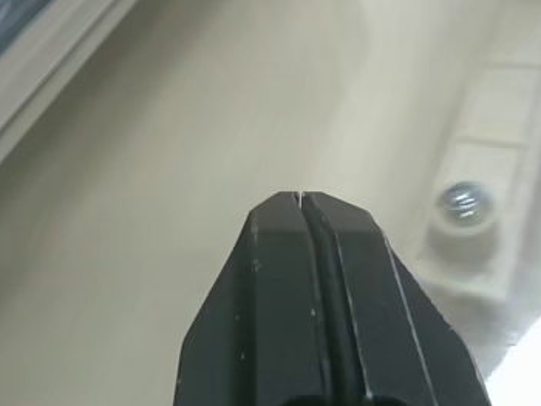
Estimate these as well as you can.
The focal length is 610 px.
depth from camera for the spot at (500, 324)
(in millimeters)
I'd estimate 137 millimeters.

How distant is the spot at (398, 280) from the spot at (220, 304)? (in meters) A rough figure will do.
approx 0.02 meters

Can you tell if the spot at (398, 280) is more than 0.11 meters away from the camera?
No.

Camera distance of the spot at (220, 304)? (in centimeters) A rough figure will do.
It's roughly 7 centimeters from the lens.

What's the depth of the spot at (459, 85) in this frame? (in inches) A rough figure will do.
I'd estimate 7 inches.

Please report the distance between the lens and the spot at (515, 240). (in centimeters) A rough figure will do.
15 centimeters or so.

